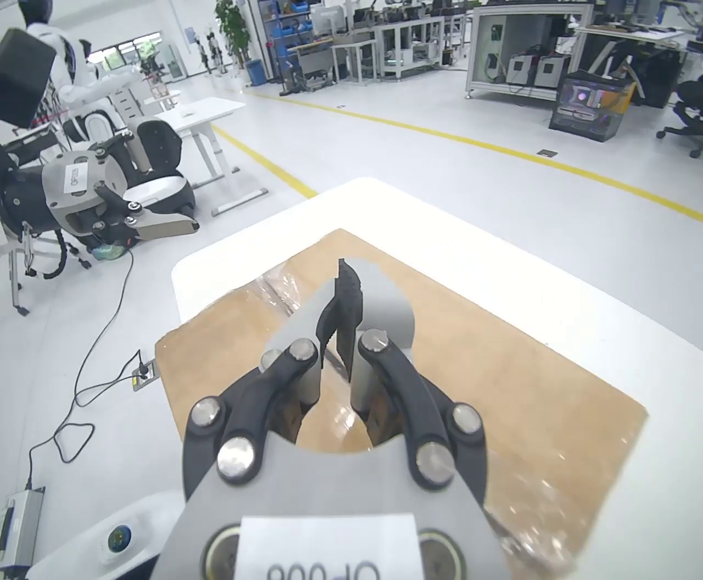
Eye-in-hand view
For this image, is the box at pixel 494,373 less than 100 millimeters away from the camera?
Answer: no
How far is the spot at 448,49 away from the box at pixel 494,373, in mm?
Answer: about 5918 millimeters
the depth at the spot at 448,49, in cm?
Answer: about 415.5 centimeters
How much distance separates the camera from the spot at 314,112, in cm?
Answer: about 350.7 centimeters
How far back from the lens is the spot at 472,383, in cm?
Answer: about 17.9 centimeters
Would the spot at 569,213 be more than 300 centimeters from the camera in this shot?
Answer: no
